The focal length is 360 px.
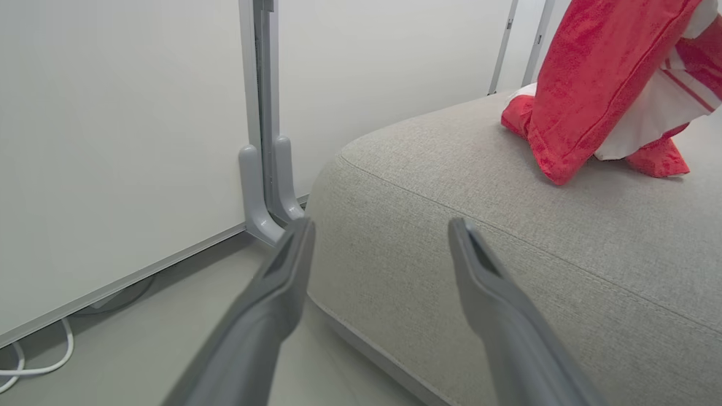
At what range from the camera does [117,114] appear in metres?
0.50

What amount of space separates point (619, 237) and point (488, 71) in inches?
48.45

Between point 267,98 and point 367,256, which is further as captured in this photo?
point 267,98

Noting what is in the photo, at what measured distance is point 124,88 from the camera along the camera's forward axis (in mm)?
496

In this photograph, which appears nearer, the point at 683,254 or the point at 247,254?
the point at 683,254

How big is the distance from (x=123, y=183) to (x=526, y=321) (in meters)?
0.61

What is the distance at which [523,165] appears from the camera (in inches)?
15.24

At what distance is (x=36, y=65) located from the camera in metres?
0.42

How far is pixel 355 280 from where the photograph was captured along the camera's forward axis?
1.443 feet

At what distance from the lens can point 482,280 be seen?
2.89 inches

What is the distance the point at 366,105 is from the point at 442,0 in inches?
14.54

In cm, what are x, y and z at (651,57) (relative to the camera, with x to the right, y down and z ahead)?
(22.5, -11.3, 25.2)

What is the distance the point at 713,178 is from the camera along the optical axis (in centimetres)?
38.9

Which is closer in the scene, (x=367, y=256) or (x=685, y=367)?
(x=685, y=367)

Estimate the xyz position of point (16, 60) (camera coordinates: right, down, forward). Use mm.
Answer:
(-375, -155, 403)

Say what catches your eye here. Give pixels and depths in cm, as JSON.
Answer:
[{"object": "pale wall panel", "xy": [72, 133], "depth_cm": 47.1}]

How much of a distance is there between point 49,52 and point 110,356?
43.0 cm

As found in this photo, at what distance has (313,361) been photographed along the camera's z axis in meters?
0.57
